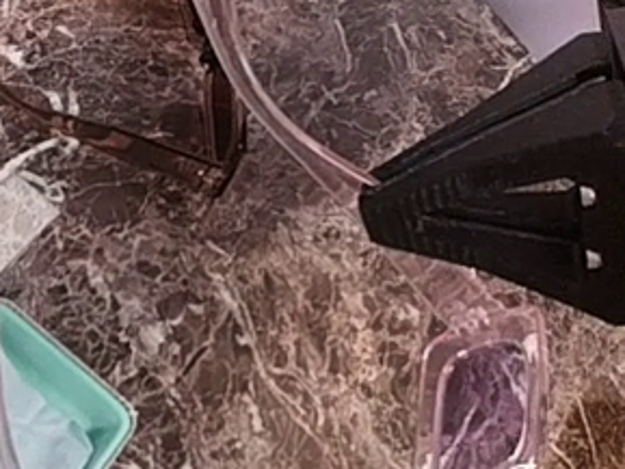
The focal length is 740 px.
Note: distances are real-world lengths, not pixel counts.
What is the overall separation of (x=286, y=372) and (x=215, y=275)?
0.049m

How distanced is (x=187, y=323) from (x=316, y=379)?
2.41 inches

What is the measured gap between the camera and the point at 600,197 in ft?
0.544

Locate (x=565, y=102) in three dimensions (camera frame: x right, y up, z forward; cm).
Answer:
(6.0, 3.2, 16.8)

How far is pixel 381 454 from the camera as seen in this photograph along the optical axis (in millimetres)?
307

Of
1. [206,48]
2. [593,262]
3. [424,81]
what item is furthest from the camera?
[424,81]

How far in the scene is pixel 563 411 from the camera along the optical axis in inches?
15.38

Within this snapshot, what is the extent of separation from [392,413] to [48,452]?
6.15 inches

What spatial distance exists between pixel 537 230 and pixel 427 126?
24.7 cm

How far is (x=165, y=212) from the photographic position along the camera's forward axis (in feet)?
0.995

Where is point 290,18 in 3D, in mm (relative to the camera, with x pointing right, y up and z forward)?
(-11, 124, 413)

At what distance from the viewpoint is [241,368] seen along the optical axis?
0.289 m

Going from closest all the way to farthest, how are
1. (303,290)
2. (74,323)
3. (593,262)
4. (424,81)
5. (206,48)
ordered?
(593,262), (74,323), (303,290), (206,48), (424,81)

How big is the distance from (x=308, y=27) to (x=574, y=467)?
0.945 ft

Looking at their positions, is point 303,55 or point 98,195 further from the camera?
point 303,55

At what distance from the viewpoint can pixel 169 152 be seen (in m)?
0.319

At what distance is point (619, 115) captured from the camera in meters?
0.154

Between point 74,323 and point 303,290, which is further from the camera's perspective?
point 303,290

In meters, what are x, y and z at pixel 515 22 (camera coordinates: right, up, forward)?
(0.174, 0.184, 0.608)

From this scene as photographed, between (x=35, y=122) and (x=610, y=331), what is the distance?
0.365 metres

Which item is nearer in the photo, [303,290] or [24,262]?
[24,262]

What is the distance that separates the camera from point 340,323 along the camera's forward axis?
1.079 feet

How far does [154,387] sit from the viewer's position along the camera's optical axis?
0.264 metres
